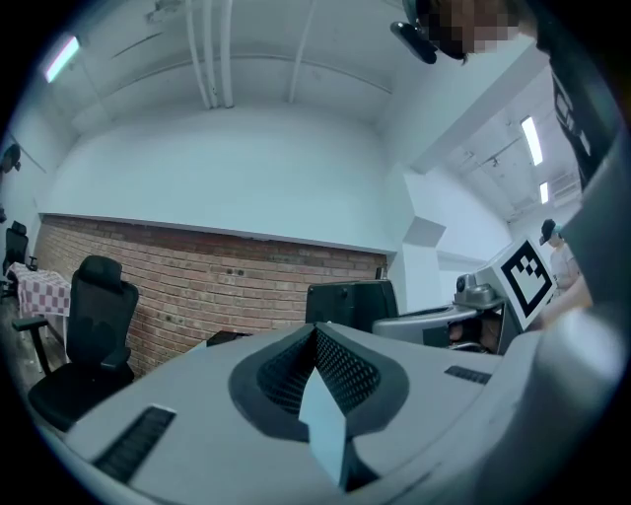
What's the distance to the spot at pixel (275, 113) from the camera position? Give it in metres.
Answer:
About 1.122 metres from the camera.
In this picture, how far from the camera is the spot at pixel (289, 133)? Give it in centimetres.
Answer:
Roughly 107.2 centimetres from the viewpoint.
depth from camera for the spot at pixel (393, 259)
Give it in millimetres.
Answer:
The depth is 1028 millimetres.
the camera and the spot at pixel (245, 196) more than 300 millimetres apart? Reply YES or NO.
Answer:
YES
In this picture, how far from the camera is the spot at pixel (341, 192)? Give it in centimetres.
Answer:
Around 101.4 centimetres.
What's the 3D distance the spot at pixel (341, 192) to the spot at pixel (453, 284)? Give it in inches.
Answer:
Estimated: 61.2 inches.
